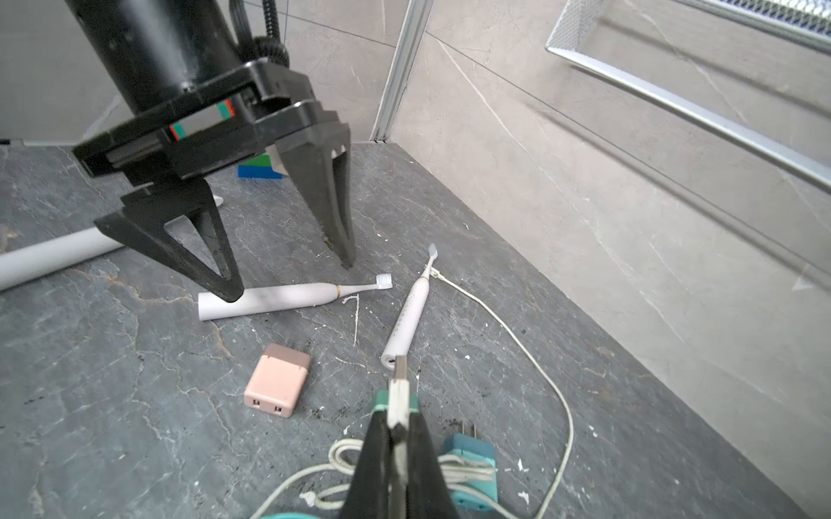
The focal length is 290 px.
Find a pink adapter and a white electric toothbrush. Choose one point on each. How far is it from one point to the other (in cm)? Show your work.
Pink adapter: at (278, 386), depth: about 23.6 cm
White electric toothbrush: at (278, 299), depth: about 29.4 cm
Offset across the image: about 6.3 cm
Depth offset = 29.4 - 23.6 = 5.8 cm
Total distance = sqrt(offset across the image^2 + depth offset^2) = sqrt(6.3^2 + 5.8^2) = 8.6 cm
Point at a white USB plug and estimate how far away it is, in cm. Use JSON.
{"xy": [399, 394], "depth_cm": 8.8}
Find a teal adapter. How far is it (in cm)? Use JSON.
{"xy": [470, 453], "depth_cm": 25.5}
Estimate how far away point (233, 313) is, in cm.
28.0
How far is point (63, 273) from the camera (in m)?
0.260
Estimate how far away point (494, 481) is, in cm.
24.8
